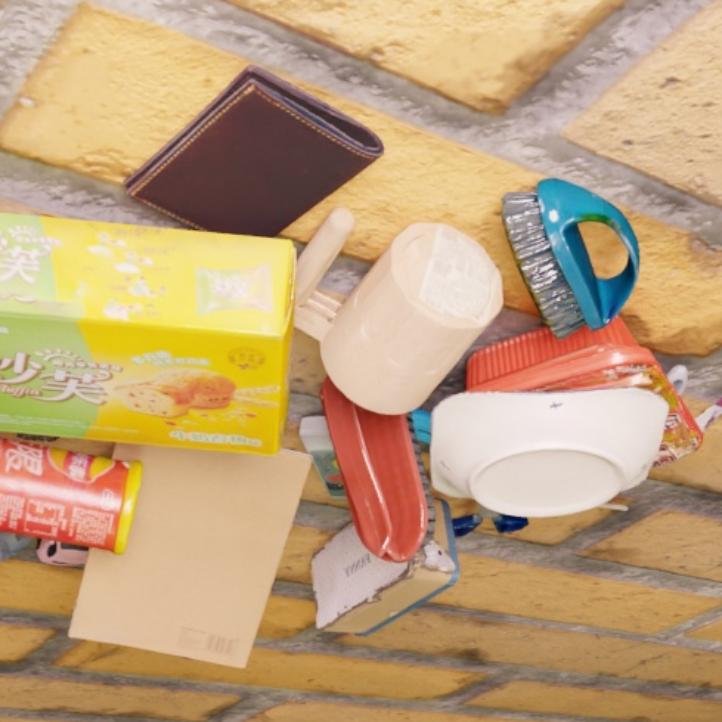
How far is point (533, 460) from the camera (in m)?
0.944
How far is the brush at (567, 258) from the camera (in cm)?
84.2
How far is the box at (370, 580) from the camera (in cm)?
125.4
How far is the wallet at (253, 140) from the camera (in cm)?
76.1
